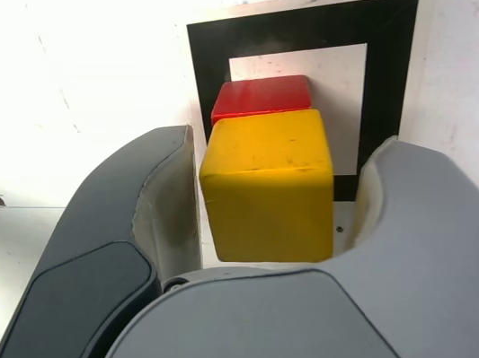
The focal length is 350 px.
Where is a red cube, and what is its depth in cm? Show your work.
Position in the image: (261, 96)
Endpoints: (214, 104), (309, 88)
Apparent span = √((309 − 214)² + (104 − 88)²) = 96 px
True span ≈ 4.1 cm
Depth = focal length × true span ÷ apparent span = 350 × 4.1 ÷ 96 = 14.9 cm
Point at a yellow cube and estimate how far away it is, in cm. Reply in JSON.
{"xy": [269, 184], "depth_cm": 10.8}
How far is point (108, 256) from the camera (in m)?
0.071
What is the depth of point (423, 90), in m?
0.160
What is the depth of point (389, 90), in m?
0.163
